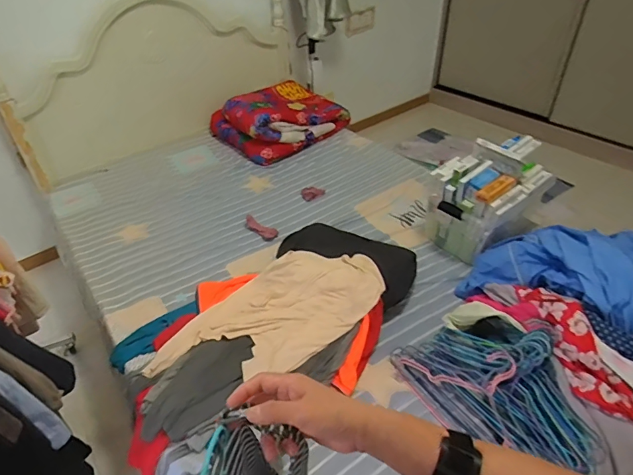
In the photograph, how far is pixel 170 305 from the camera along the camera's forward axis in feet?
4.678

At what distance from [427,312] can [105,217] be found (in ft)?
4.364

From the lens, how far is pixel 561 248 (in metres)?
1.337

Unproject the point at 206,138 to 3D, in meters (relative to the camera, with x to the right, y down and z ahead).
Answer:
(-0.637, -0.567, 2.429)

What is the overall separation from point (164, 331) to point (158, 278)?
1.070 feet

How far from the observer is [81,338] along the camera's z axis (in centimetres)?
195.6

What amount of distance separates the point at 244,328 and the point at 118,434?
3.702 feet

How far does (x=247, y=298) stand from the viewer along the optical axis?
1.365m

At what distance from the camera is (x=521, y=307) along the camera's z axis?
1.251 m

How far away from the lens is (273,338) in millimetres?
1236

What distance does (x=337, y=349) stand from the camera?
1223mm

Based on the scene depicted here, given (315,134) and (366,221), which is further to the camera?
(315,134)

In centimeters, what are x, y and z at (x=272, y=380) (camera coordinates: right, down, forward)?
(-4.9, 15.3, 46.8)

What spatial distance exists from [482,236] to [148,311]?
1.109 meters

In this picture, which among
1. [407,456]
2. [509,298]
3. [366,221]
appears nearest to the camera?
[407,456]

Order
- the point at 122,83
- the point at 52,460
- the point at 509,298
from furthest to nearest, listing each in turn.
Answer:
the point at 122,83, the point at 509,298, the point at 52,460

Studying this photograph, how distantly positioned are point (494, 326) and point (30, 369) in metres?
1.243

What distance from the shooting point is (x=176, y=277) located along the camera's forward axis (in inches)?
62.35

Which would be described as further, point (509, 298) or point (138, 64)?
point (138, 64)

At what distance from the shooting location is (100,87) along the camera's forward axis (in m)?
1.971

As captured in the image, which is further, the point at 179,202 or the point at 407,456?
the point at 179,202

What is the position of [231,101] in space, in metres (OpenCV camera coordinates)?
(-0.435, -0.687, 2.151)

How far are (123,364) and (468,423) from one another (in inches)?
37.26
